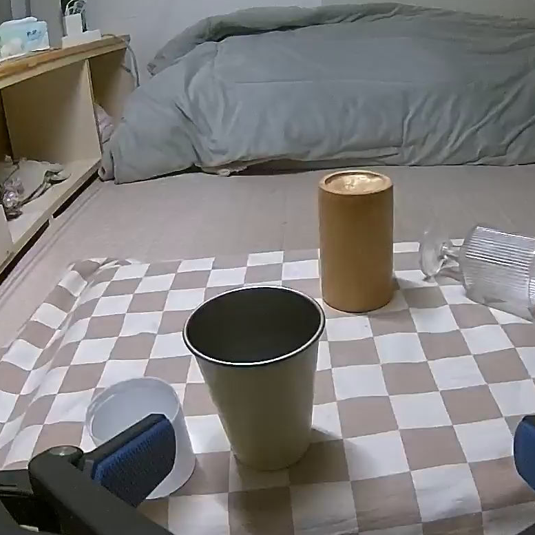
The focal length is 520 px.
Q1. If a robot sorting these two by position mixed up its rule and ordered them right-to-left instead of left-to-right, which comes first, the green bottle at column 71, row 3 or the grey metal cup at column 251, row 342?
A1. the grey metal cup

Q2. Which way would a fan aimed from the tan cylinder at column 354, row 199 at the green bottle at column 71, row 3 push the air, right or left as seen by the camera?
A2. left

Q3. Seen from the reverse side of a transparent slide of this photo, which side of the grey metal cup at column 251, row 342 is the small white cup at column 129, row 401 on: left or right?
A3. right

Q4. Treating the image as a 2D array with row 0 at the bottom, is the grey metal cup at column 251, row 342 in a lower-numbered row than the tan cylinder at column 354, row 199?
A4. yes

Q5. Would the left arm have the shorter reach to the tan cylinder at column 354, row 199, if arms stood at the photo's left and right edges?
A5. no

